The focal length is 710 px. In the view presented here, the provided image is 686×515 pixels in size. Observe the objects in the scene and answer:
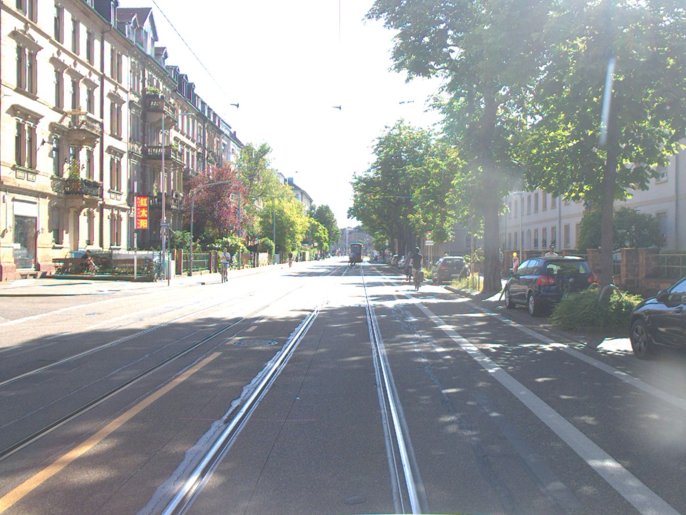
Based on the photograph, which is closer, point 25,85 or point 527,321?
point 527,321

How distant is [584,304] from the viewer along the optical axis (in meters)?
14.9

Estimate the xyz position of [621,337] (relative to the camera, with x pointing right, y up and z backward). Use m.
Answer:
(5.36, -1.47, -13.41)

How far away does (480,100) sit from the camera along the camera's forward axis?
90.7 feet

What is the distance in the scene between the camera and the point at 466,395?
759cm

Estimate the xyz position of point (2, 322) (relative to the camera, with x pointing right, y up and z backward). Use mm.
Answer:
(-7823, -1430, -16613)

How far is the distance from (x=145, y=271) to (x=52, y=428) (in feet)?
119

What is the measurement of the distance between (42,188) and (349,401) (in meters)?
34.8

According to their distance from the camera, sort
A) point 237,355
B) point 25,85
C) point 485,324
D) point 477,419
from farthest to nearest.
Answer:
1. point 25,85
2. point 485,324
3. point 237,355
4. point 477,419

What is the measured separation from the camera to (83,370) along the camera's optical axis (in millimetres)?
9222

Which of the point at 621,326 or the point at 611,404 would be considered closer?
the point at 611,404

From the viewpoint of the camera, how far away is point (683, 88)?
493 inches

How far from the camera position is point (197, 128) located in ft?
241

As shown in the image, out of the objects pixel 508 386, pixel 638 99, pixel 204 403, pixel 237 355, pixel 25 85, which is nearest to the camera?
pixel 204 403

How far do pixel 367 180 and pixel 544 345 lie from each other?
189ft

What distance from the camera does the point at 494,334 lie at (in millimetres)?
13707

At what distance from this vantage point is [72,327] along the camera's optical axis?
14775 mm

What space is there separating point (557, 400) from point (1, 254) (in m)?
31.8

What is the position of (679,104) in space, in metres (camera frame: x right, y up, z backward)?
(6.52, 2.83, -13.40)

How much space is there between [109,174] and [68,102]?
713 centimetres

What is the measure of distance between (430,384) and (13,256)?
103ft

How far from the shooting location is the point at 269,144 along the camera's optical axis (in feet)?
261
